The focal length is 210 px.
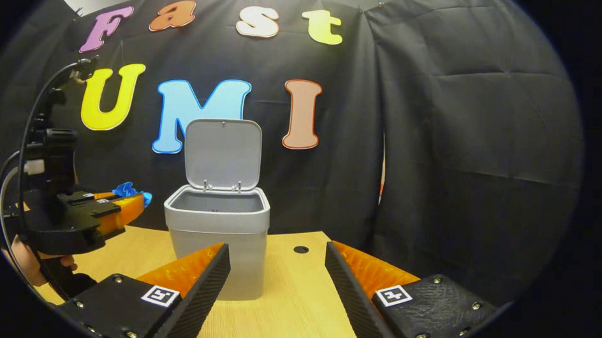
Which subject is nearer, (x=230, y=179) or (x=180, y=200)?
(x=180, y=200)

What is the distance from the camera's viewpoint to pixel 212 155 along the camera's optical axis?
0.447m

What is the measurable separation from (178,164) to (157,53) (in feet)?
1.681

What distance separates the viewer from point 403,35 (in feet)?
1.989

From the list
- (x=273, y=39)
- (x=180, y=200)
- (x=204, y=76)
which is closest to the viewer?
(x=180, y=200)

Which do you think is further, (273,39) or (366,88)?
(366,88)

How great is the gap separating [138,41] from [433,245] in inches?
57.46

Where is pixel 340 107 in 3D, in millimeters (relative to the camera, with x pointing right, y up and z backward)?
(172, 290, -798)

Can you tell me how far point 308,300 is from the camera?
1.227 ft

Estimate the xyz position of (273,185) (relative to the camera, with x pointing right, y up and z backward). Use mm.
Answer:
(-106, -73, -767)

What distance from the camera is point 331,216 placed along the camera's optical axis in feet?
2.889

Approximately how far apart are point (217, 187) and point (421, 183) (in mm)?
670

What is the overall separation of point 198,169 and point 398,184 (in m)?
0.685

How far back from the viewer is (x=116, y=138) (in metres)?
0.503

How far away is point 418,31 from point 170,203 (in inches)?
41.77

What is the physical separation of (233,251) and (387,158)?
67.7 centimetres

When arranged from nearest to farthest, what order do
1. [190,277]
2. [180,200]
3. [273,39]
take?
1. [190,277]
2. [180,200]
3. [273,39]

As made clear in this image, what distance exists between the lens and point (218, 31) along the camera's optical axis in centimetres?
57.1

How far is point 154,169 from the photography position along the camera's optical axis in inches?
22.91

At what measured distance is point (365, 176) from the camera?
81.0cm

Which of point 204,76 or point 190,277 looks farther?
point 204,76

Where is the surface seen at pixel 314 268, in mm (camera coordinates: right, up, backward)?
(48, -334, -533)

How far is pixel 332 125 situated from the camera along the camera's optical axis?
807 mm
